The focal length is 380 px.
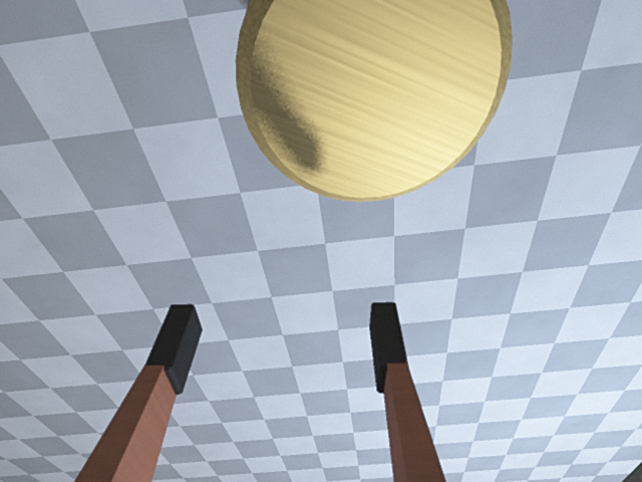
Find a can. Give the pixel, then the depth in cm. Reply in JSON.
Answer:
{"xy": [370, 88], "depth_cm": 8.9}

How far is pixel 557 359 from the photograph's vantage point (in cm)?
37.4

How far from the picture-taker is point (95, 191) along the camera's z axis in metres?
0.24

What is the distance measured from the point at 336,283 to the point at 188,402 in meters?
0.24

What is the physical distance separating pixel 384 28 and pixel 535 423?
20.53 inches

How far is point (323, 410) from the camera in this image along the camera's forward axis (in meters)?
0.43

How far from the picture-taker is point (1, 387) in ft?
1.26

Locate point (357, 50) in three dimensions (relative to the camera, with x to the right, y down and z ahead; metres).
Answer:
(0.008, -0.042, 0.083)

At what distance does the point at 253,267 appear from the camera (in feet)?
0.95

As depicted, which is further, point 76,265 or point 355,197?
point 76,265

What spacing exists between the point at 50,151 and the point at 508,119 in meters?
0.27

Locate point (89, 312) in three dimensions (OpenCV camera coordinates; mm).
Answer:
(-194, 60, 316)

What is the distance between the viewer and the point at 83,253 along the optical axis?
0.906 feet

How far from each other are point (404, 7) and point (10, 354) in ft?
1.43

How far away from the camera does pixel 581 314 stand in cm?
33.1

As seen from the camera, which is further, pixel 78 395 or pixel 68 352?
pixel 78 395

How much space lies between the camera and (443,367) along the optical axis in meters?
0.38
